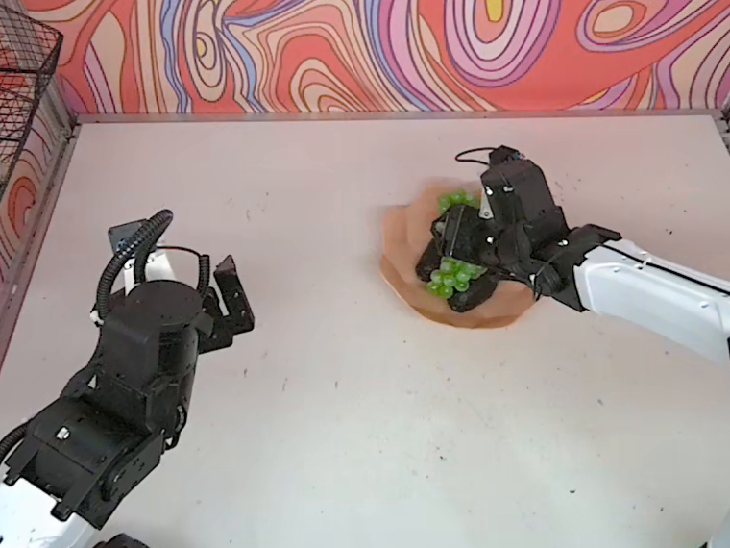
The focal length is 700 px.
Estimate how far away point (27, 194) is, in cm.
115.7
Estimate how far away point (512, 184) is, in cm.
72.2
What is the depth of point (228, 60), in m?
1.186
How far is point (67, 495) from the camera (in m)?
0.475
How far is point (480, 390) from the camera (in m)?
0.925
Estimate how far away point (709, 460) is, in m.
0.866
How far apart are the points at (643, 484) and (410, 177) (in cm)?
54.2
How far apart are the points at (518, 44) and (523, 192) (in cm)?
52.5
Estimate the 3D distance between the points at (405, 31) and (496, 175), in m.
0.480
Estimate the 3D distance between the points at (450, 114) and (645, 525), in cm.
71.6
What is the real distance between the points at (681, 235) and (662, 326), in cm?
55.6
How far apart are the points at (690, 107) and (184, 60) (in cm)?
90.7
